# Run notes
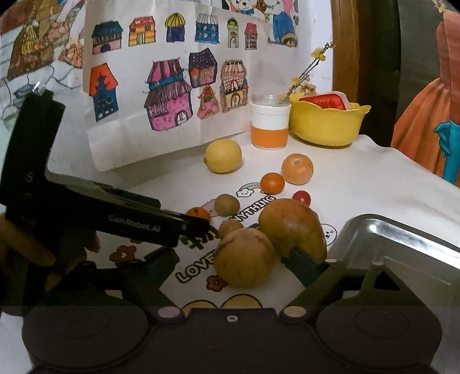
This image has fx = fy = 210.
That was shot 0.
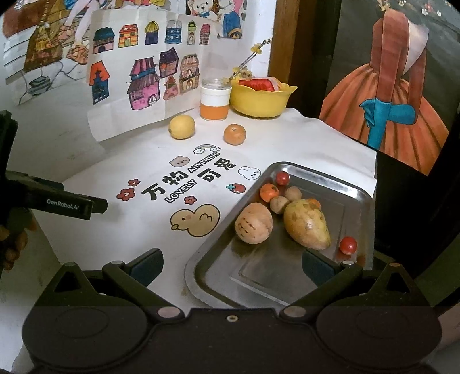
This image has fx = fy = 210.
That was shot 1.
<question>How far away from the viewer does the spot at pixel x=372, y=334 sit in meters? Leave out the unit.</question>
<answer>0.039</answer>
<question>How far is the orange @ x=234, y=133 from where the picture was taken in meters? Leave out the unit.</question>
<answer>0.440</answer>
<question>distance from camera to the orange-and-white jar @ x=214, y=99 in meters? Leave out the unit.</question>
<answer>0.512</answer>
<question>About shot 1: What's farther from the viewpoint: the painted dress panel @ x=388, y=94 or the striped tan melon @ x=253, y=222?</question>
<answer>painted dress panel</answer>
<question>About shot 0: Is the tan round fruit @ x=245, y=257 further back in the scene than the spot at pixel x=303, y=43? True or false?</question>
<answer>false</answer>
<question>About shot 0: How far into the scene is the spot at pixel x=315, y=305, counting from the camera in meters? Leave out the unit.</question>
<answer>0.057</answer>
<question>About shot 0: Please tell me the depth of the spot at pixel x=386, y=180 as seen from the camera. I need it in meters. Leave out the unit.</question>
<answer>0.321</answer>
